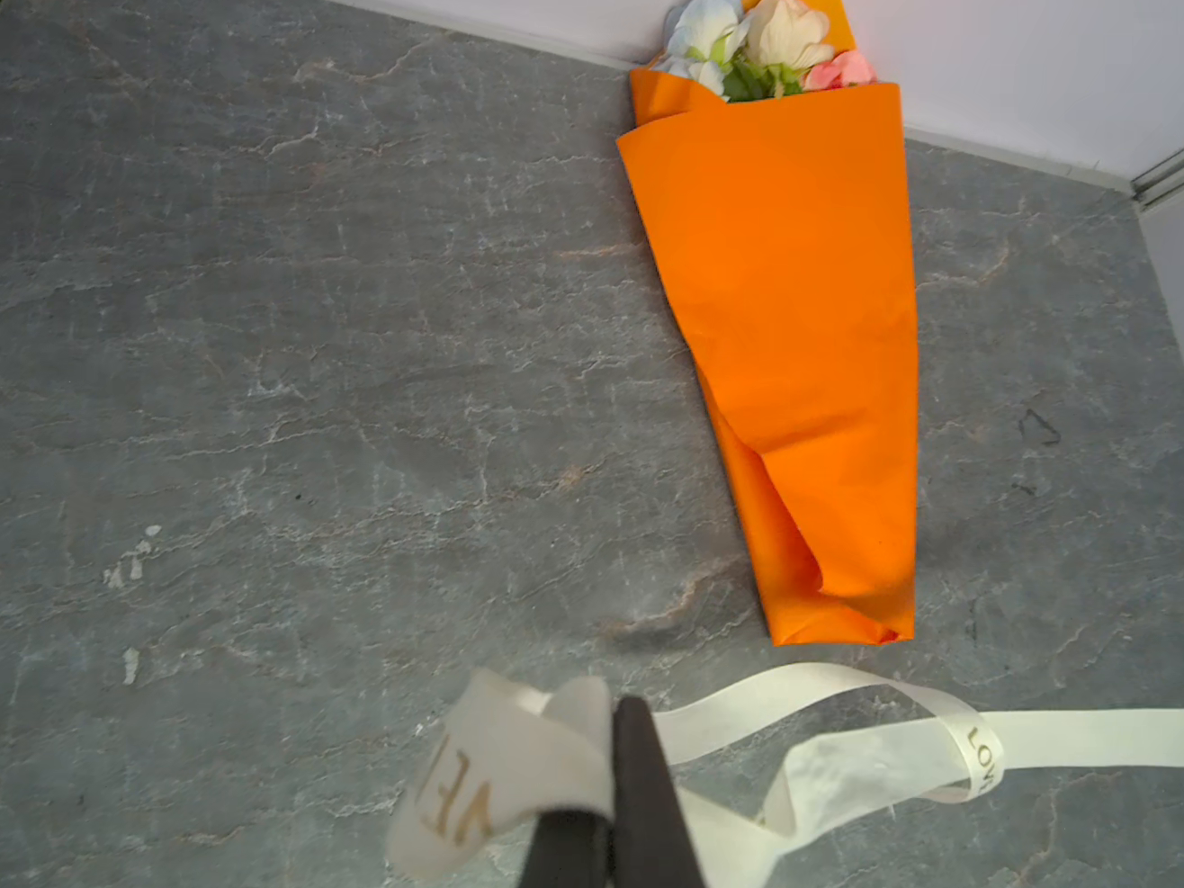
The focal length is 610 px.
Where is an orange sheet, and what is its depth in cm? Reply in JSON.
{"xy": [769, 186], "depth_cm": 51.6}
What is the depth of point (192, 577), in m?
0.355
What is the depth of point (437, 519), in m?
0.402
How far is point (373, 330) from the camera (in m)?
0.429
